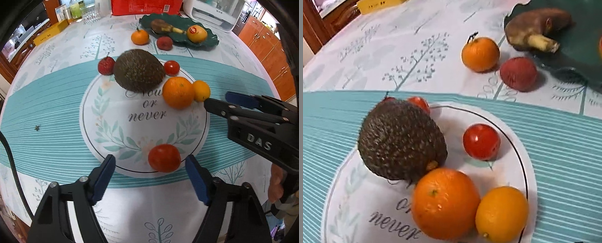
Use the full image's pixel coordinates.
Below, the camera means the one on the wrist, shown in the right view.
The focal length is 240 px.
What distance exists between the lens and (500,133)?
198mm

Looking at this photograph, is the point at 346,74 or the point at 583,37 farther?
the point at 346,74

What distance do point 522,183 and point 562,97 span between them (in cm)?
9.4

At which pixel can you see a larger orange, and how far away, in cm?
(445, 204), 13.5 cm

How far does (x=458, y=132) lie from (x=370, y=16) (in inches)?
22.30

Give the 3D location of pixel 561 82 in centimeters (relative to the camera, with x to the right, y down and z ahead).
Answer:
(10.2, -4.2, 21.8)

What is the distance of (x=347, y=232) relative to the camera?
187 millimetres

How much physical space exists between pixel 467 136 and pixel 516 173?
46mm

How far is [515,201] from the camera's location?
0.421 ft

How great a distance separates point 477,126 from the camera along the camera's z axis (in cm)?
18.0

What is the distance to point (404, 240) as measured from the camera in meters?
0.164

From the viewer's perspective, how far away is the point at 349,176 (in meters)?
0.228

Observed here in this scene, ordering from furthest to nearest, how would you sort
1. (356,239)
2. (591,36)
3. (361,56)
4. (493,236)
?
(361,56) → (591,36) → (356,239) → (493,236)

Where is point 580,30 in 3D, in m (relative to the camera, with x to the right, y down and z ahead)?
(0.151, -0.128, 0.267)

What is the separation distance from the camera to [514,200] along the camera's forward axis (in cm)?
12.9

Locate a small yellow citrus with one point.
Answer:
(502, 214)

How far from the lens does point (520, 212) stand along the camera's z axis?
12.5 centimetres

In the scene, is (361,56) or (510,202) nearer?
(510,202)

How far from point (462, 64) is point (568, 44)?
12.4cm
